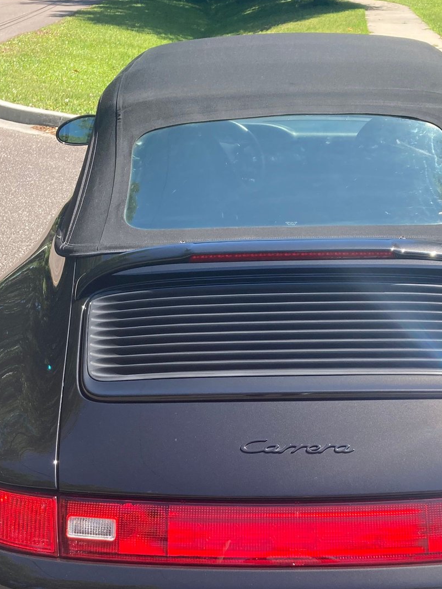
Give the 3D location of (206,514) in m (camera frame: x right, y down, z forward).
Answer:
(-0.03, 0.50, 2.04)

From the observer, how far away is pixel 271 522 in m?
2.02

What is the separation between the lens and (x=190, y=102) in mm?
3361

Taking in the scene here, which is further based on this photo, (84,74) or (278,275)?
(84,74)

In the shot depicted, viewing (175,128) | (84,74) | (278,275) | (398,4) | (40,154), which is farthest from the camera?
(398,4)

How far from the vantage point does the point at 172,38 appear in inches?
943

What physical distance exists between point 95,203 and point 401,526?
1.56m

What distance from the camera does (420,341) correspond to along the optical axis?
2305mm

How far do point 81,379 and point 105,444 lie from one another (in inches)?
9.5

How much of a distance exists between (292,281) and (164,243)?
1.58 ft

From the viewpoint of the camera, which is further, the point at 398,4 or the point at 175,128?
the point at 398,4

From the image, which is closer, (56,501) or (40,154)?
(56,501)

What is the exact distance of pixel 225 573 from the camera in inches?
79.5

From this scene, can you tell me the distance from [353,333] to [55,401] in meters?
0.77

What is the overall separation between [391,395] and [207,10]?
3967cm

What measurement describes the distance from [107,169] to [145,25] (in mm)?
24536

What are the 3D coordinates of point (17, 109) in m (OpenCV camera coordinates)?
(-2.48, -2.24, 11.69)

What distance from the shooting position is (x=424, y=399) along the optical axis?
2.13m

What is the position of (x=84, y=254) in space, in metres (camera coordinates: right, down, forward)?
(-0.41, -0.12, 2.81)

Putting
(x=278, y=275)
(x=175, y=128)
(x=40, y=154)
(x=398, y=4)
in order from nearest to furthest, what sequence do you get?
1. (x=278, y=275)
2. (x=175, y=128)
3. (x=40, y=154)
4. (x=398, y=4)

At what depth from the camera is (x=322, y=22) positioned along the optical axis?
26.7m

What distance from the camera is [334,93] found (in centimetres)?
335

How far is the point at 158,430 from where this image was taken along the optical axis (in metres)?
2.12
